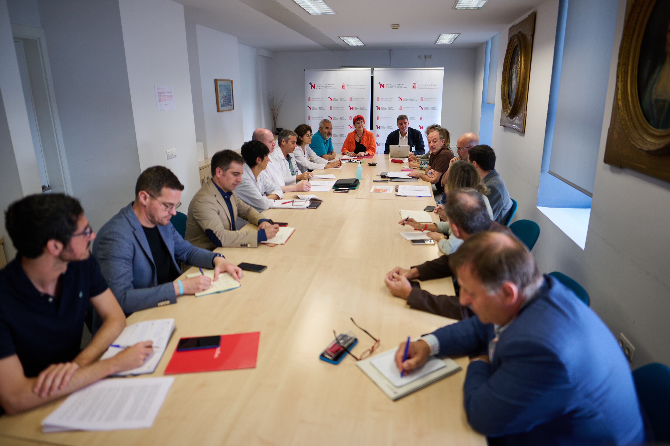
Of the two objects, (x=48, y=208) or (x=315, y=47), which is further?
(x=315, y=47)

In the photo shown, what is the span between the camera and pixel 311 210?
378 centimetres

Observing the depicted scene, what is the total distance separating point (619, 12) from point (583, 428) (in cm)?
285

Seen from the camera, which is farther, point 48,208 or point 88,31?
point 88,31

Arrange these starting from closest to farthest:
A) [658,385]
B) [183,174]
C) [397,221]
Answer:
[658,385], [397,221], [183,174]

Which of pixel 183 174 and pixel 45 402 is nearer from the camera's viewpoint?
pixel 45 402

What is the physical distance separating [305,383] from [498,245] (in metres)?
0.84

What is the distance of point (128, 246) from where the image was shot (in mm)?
2078

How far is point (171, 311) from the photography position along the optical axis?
1.98 m

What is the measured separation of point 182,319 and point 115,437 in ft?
2.29

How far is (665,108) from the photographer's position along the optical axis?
216cm

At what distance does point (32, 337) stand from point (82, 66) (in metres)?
3.47

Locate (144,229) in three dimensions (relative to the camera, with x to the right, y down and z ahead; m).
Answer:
(-1.07, 0.04, 2.26)

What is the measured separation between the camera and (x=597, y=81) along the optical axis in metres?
3.51

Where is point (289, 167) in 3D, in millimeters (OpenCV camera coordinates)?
(-627, -778, 5598)

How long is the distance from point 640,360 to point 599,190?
3.90 feet

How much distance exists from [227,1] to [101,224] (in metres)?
2.95

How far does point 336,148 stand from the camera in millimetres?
9992

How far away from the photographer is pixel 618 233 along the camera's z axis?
261cm

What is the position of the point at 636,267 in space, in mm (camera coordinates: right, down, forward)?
(1775, 260, 2373)

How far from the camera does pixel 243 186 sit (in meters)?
3.73

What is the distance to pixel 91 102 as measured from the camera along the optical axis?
408 centimetres

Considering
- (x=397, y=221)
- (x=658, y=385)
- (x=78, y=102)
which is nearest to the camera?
(x=658, y=385)
